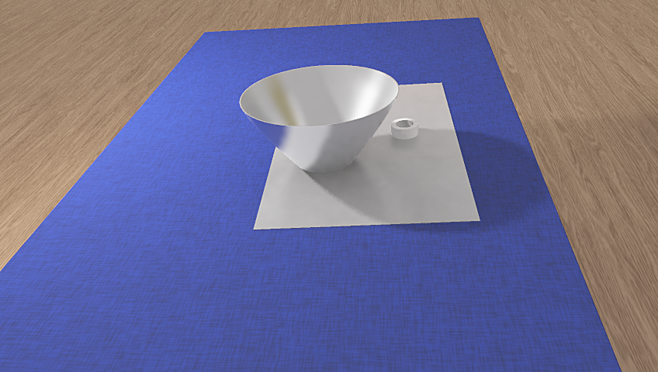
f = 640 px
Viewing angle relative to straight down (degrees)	60
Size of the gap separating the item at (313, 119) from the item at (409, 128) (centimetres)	6.1
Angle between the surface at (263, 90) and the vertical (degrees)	27
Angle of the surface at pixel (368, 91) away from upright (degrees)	32
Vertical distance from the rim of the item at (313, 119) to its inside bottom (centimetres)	11.5
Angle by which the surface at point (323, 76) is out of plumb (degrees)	28
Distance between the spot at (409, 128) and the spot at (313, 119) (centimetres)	17.1
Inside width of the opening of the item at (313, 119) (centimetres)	25.4
